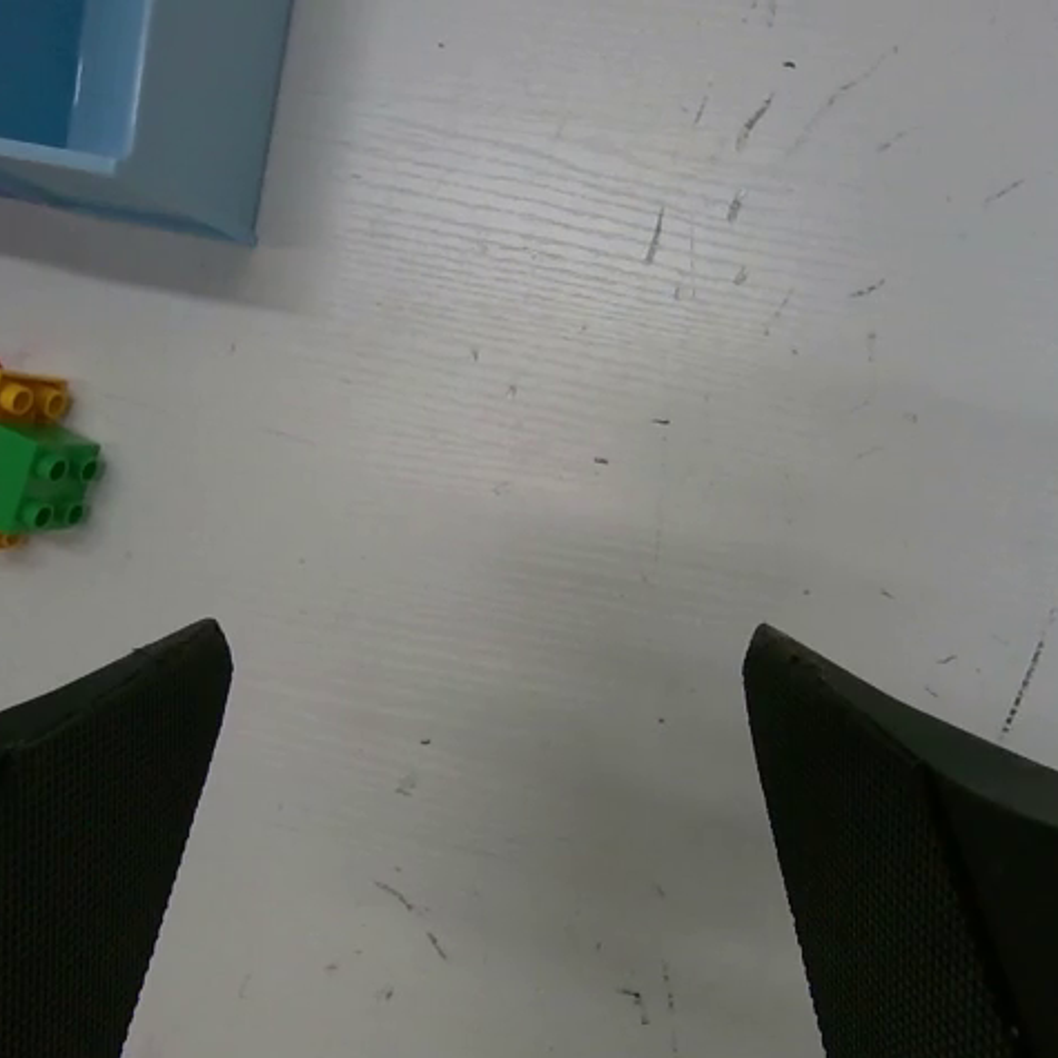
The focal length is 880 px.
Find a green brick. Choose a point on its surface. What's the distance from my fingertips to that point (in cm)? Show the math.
Where the fingertips would meet: pixel (482, 644), depth ≈ 14.9 cm
Green brick: pixel (36, 473), depth ≈ 27.5 cm
Forward = object depth - fingertip depth = 27.5 - 14.9 = 12.6 cm
Right of the fingertips ≈ -14.7 cm
Down from the fingertips ≈ -4.0 cm
Straight-line distance = sqrt(forward^2 + right^2 + down^2) = sqrt(12.6^2 + (-14.7)^2 + (-4.0)^2) = 19.8 cm
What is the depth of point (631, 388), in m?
0.270
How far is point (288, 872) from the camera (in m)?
0.303
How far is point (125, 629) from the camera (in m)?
0.303
